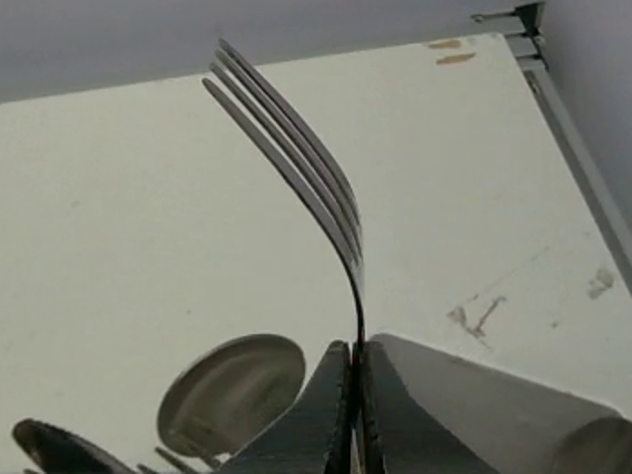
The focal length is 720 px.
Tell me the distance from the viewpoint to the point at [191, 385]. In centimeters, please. Approximately 20.6 centimeters.
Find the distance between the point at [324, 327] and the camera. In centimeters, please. 41.0 centimeters, roughly.
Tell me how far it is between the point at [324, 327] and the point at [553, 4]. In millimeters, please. They're about 353 millimeters apart.
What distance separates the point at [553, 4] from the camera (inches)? I'd say 22.9 inches.
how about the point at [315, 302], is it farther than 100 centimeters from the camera no
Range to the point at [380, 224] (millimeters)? Roughly 453 millimeters.
